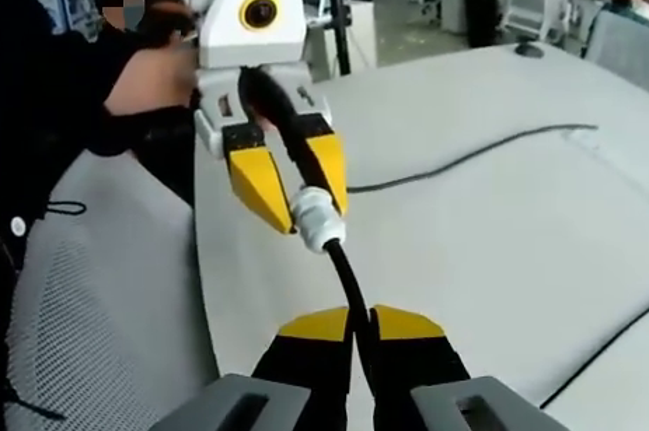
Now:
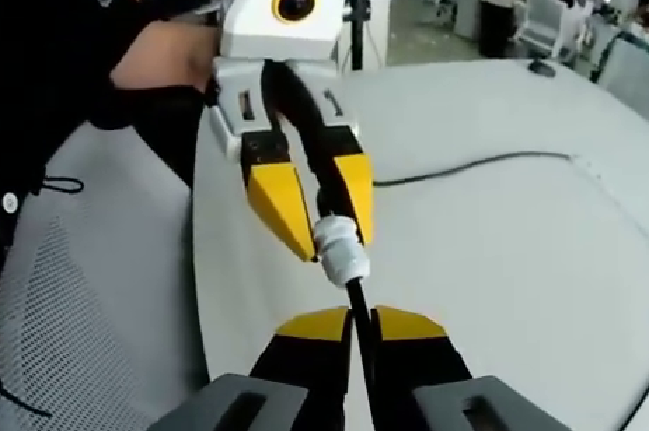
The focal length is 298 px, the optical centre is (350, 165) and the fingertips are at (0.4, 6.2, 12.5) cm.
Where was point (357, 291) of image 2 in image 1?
[345, 274]
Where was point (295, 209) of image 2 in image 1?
[272, 187]
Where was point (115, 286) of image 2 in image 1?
[125, 305]
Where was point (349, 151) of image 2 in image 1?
[320, 133]
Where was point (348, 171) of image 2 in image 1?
[320, 150]
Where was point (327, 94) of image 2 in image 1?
[300, 90]
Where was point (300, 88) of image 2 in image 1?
[273, 87]
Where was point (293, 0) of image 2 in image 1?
[258, 10]
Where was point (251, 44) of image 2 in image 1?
[226, 53]
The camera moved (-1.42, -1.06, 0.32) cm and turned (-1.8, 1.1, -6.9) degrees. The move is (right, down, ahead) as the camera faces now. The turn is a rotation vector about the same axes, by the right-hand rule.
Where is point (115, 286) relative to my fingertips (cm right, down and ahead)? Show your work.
Match in image 1: (125, 305)
Lens distortion: large, but it has little effect on this depth
Without the rotation = (125, 305) rotated by (1.8, -1.1, 6.9) degrees = (104, 268)
Disparity in y = 268 - 286 = -18 px
Pixels from centre = 268 - 165 = 103 px
Depth = (focal length * move down - pixels from centre * move ahead) / disparity = (298 * (-1.06) - 103 * 0.32) / (-18) = (-315.88 - 32.96) / (-18) = -348.84 / (-18) = 19.4 cm
Right of the camera ≈ -21.7 cm
Down from the camera ≈ 11.1 cm
From the fingertips = (right, down, depth) - fingertips = (-21.7, 11.1, 19.4) - (0.4, 6.2, 12.5) = (-22.1, 4.9, 6.9) cm
Between the fingers? no
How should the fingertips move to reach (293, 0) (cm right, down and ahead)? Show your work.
Match in image 1: (258, 10)
Lens distortion: too large to triangulate
Depth by eye ≈ 16.6 cm
Right of the camera ≈ -3.6 cm
Down from the camera ≈ -10.5 cm
From the fingertips = (right, down, depth) - fingertips = (-3.6, -10.5, 16.6) - (0.4, 6.2, 12.5) = (-4.0, -16.7, 4.1) cm
Between the fingers? no
